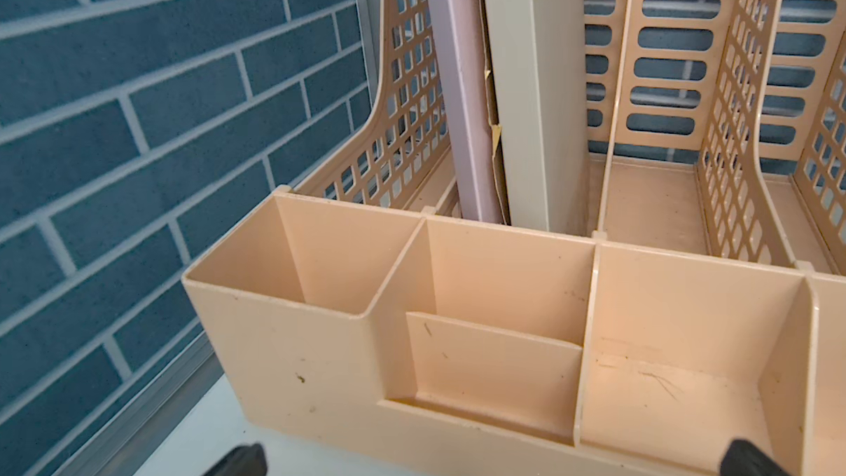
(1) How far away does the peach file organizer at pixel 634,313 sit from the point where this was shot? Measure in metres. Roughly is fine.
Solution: 0.21
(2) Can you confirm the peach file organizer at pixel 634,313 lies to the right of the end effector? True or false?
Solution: true
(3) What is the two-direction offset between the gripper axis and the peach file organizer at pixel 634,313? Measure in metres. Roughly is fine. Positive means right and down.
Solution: [0.06, 0.05]
